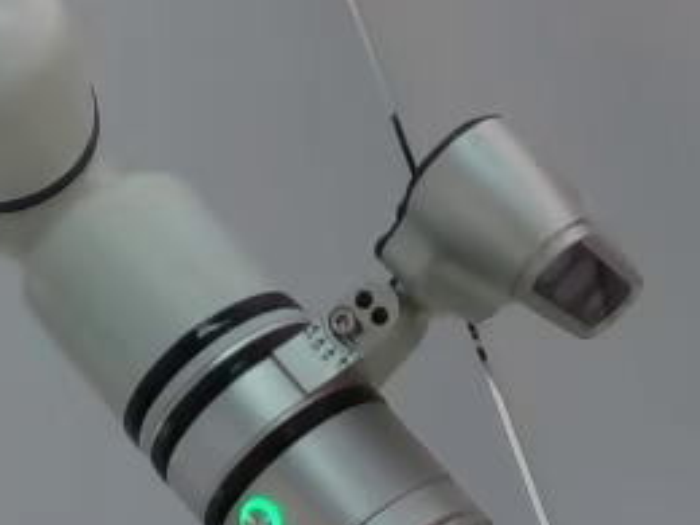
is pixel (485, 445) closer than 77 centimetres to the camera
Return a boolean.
False
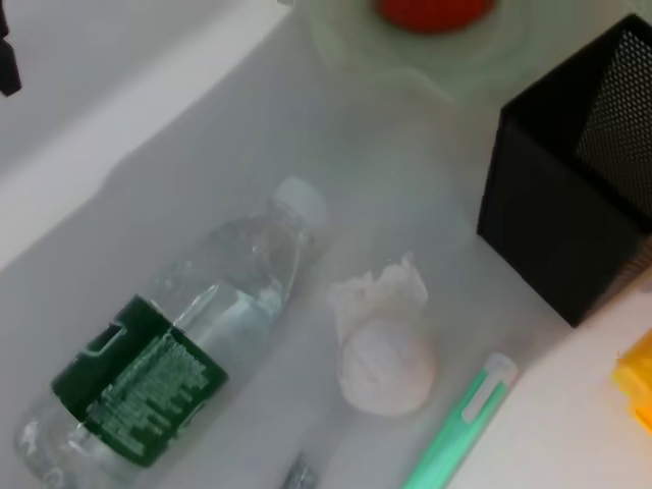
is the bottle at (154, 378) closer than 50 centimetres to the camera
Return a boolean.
True
